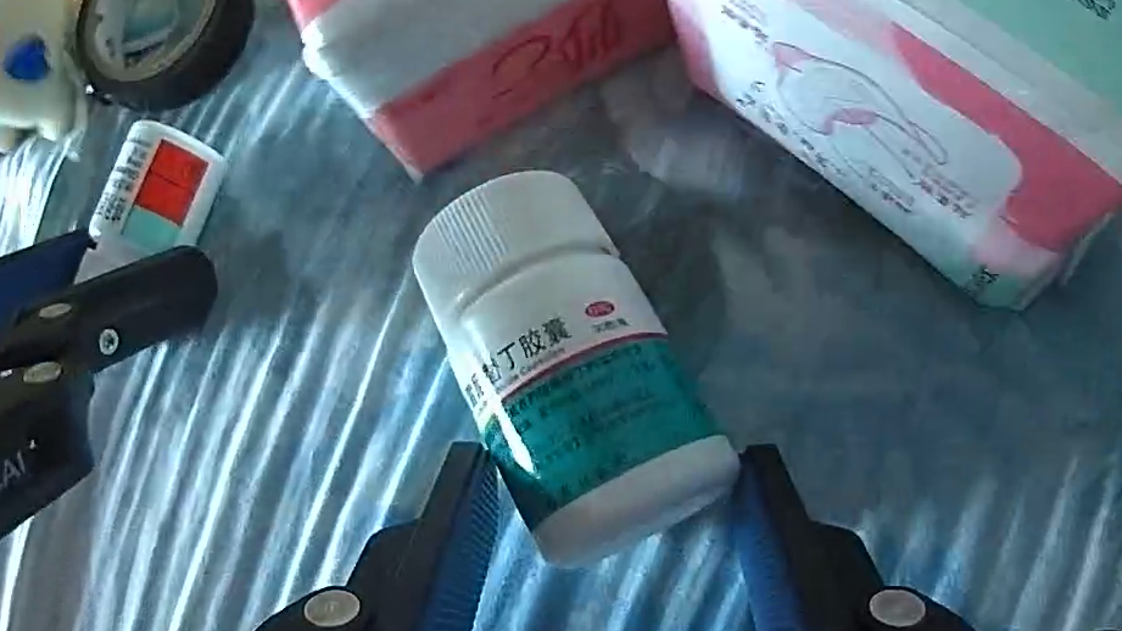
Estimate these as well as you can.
The horizontal direction the green label must move in the image to reach the wipes pack is right.
The vertical direction in the picture that takes the wipes pack to the green label is down.
